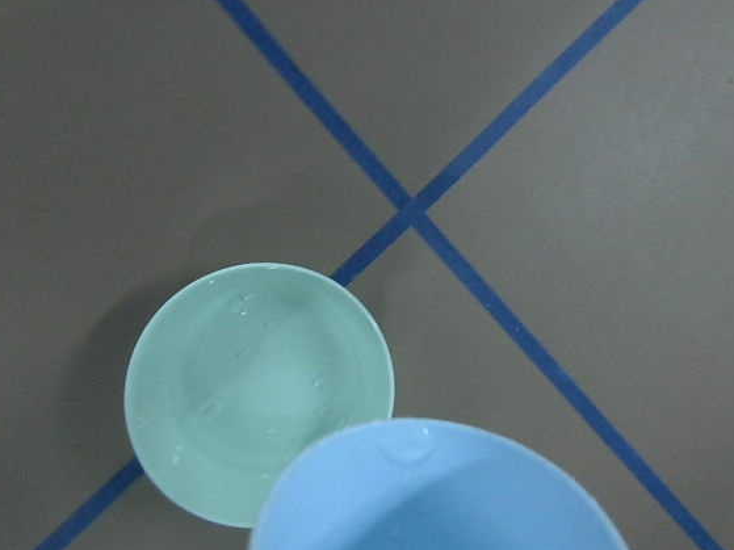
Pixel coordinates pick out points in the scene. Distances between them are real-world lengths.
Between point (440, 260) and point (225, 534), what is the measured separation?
18.5cm

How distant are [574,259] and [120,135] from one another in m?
0.25

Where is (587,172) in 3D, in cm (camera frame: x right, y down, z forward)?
(12.3, -5.7, 33.9)

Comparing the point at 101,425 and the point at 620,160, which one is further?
the point at 620,160

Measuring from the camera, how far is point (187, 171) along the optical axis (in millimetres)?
308

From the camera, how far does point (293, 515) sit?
17.2cm

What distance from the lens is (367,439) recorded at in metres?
0.17

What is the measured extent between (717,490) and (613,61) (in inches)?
10.14

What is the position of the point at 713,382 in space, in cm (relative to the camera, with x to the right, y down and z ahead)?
(20.3, 6.3, 35.5)

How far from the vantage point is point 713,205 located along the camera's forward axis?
350 mm

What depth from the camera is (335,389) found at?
0.32 metres

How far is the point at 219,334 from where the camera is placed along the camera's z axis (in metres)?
0.31

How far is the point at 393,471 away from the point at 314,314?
142 mm

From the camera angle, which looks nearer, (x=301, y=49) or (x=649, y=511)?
(x=301, y=49)

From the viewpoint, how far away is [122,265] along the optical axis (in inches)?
12.06

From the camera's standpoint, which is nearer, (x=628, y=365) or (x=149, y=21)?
(x=149, y=21)

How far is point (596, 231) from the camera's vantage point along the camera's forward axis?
13.44 inches

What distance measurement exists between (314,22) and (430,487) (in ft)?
0.78

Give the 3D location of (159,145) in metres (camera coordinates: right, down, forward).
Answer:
(-0.105, -0.066, 0.306)

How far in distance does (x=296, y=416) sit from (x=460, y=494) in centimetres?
15.1

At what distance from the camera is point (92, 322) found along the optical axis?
306mm
